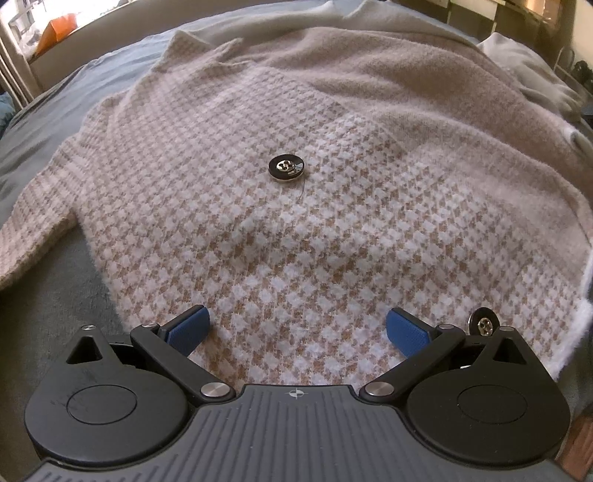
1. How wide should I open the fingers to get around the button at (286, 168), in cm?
2.9 centimeters.
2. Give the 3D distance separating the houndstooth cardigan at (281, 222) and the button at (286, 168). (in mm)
52 millimeters.
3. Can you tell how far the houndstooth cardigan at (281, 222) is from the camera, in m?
0.195 meters.
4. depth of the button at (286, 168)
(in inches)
8.6 inches.
